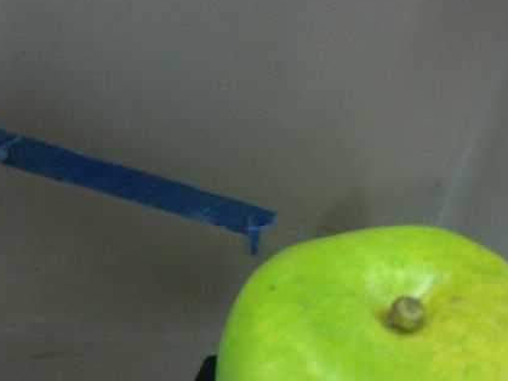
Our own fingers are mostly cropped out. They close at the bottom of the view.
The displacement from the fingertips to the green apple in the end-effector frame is 0.1 in to the right, 0.7 in up and 0.8 in back.
